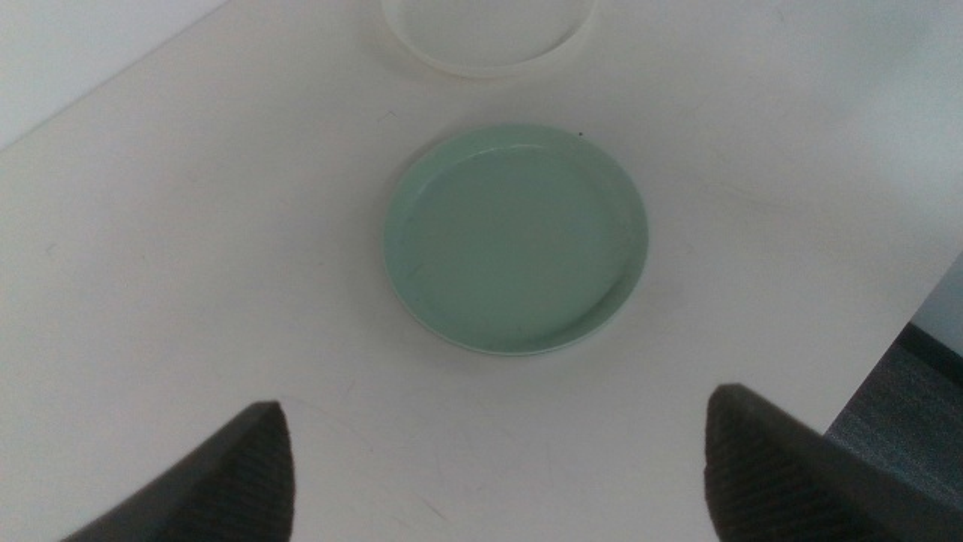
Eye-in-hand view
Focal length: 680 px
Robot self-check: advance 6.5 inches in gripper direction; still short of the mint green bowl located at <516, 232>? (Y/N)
Y
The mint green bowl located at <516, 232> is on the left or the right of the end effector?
right
